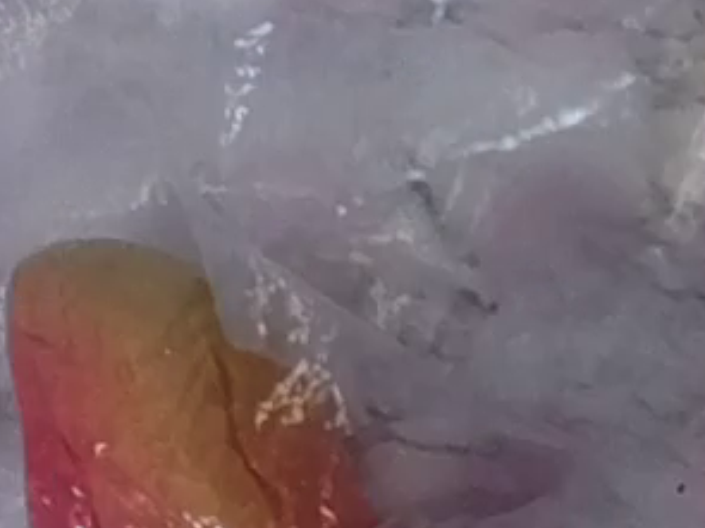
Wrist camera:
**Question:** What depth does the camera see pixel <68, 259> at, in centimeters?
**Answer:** Approx. 13.3 cm

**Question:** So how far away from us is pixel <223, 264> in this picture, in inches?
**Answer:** Approx. 5.8 in

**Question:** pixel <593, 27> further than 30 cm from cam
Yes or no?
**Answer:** No

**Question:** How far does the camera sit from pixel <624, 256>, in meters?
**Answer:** Approx. 0.123 m

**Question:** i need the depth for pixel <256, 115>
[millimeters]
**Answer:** Approx. 145 mm

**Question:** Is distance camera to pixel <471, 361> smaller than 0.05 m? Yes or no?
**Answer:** No

